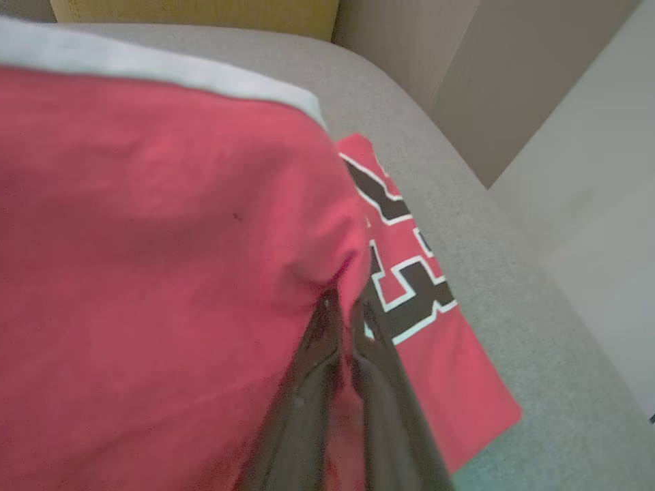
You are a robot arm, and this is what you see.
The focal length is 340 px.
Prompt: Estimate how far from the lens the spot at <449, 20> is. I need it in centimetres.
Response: 32.2 centimetres.

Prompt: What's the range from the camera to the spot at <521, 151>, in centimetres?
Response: 53.8 centimetres.

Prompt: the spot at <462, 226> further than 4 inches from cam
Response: Yes.

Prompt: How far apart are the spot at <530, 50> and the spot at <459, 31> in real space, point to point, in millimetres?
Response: 108 millimetres.

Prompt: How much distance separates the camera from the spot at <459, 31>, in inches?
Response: 12.5 inches.

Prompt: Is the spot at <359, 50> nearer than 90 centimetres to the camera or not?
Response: Yes.

